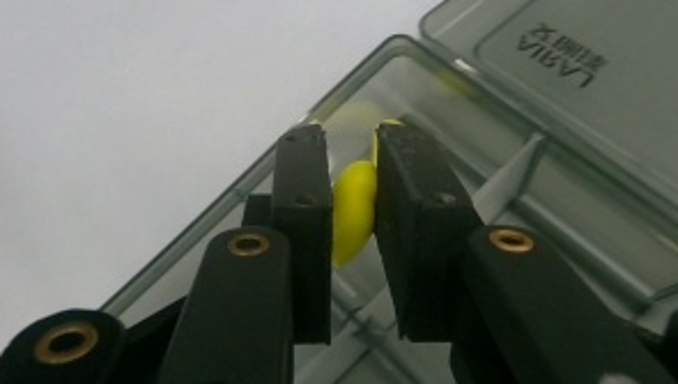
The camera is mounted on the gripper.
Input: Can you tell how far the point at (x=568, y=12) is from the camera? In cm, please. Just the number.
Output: 18.2
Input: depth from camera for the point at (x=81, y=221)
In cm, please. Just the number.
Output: 18.9
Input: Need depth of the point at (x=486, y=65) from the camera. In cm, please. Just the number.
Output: 16.0
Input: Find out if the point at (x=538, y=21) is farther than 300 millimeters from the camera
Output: nope
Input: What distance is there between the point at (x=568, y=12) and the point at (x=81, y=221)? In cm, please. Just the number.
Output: 19.9
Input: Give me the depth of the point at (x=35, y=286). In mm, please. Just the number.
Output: 183
